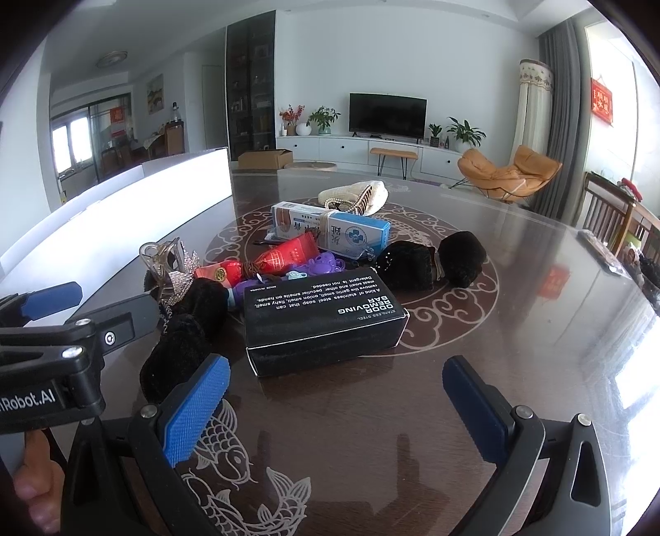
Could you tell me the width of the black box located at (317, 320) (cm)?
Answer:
My estimate is 5.7 cm.
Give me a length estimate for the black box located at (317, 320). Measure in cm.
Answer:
It's about 8.9 cm long.
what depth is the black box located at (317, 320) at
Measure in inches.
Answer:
Estimated at 5.4 in.
